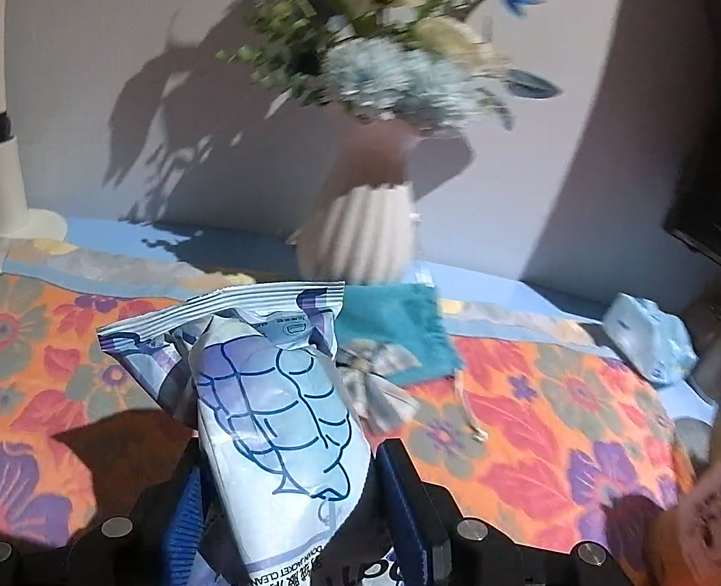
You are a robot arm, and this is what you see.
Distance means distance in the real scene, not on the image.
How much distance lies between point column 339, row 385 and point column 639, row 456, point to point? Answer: 33.1cm
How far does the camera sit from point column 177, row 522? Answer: 7.1cm
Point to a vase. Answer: column 362, row 233
